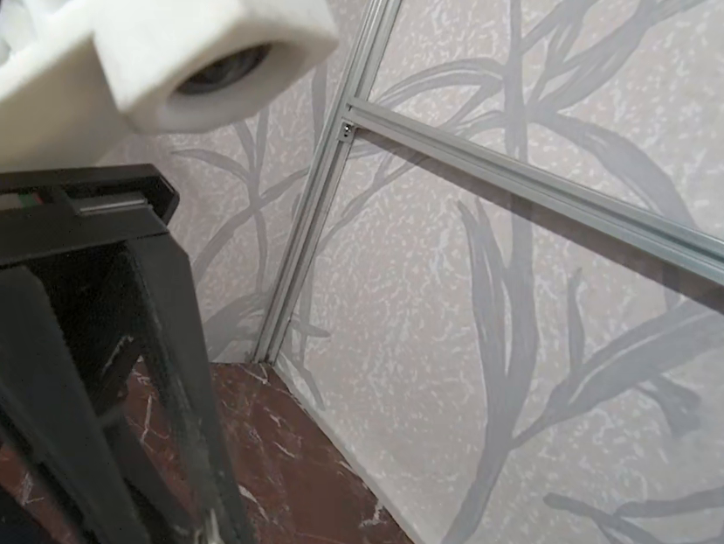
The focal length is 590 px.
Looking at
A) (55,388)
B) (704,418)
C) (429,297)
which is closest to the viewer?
(55,388)

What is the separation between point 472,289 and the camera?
73.3 cm

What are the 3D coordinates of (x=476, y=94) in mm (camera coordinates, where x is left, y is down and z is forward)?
(-124, -196, 745)

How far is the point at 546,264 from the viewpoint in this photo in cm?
67.3

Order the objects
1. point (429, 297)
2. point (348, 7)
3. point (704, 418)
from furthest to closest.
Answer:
point (348, 7) > point (429, 297) > point (704, 418)

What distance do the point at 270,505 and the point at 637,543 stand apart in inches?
13.13

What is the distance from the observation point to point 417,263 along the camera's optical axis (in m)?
0.79

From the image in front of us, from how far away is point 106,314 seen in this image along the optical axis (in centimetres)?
13.8

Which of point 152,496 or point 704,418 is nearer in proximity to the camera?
point 152,496

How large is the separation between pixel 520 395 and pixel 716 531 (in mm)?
180

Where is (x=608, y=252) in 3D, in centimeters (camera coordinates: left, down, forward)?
(-21.8, -1.9, 63.4)

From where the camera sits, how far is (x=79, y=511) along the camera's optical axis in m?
0.10

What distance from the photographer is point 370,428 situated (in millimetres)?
826

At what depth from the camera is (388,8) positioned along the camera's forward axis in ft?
2.74

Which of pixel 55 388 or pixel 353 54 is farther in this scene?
pixel 353 54

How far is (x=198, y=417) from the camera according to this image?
0.418 feet

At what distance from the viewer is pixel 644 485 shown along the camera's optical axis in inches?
23.60

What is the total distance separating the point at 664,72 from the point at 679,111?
0.125 feet

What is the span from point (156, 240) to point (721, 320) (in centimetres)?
54.0

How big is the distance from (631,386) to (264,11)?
0.60 meters

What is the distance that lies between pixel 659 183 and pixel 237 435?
50.4 cm

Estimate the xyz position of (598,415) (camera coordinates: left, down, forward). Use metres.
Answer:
(-0.206, 0.123, 0.629)

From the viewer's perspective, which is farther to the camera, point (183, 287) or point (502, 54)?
point (502, 54)
